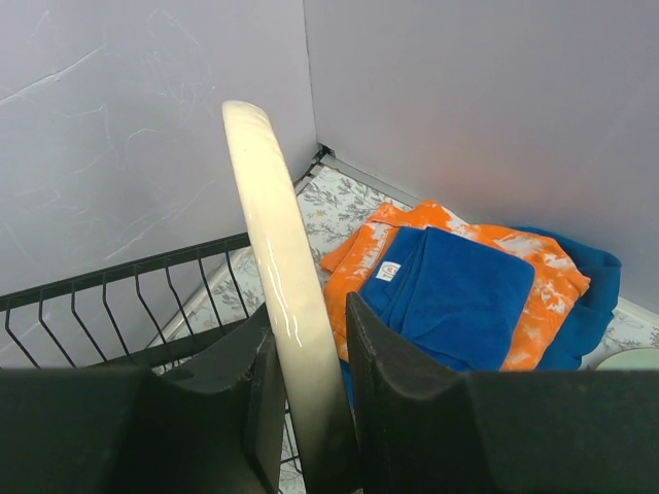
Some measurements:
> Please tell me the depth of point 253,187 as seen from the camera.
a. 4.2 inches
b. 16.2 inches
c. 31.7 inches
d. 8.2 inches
a. 4.2 inches
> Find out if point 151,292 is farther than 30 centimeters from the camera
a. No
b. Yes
b. Yes
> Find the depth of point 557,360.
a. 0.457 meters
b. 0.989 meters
a. 0.457 meters
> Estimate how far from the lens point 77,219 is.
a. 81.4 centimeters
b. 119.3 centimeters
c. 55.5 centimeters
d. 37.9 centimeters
d. 37.9 centimeters
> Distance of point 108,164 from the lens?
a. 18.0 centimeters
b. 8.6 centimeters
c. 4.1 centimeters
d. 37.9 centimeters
d. 37.9 centimeters
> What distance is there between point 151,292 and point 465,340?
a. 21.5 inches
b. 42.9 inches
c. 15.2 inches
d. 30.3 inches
c. 15.2 inches
